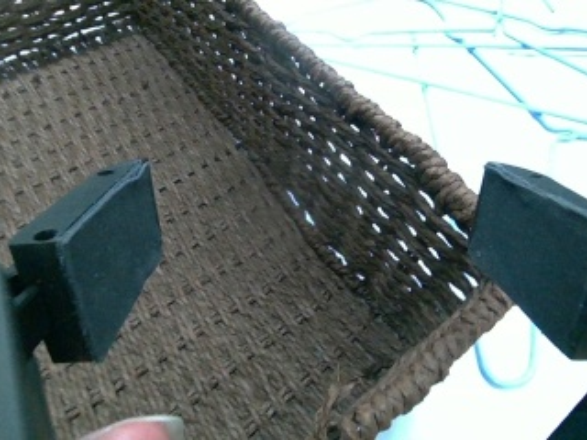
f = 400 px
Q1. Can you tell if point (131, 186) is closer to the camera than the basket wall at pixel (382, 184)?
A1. yes

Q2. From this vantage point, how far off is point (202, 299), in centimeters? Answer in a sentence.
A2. Point (202, 299) has a depth from the camera of 23 centimeters.

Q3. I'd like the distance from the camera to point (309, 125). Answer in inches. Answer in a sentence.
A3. Looking through the camera, point (309, 125) is about 8 inches away.

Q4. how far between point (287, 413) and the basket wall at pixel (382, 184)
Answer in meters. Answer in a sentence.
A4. The basket wall at pixel (382, 184) lies at a distance from point (287, 413) of about 0.12 meters.

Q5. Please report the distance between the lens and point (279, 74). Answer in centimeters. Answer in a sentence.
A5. Point (279, 74) sits 20 centimeters from the camera.

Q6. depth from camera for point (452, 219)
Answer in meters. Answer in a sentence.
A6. The range from the camera to point (452, 219) is 0.14 meters.

